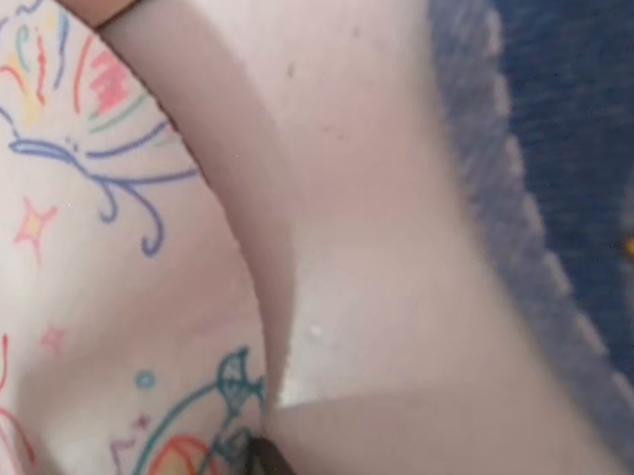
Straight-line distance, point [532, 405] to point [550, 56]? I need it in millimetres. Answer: Approximately 42 millimetres.
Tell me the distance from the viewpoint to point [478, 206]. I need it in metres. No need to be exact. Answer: Roughly 0.09 metres from the viewpoint.
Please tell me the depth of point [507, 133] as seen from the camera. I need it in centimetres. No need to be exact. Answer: 8 centimetres.
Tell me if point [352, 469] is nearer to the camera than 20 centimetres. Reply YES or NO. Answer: YES
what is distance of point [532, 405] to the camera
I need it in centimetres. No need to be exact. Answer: The depth is 9 centimetres.
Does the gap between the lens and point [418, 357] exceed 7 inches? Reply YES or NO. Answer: NO
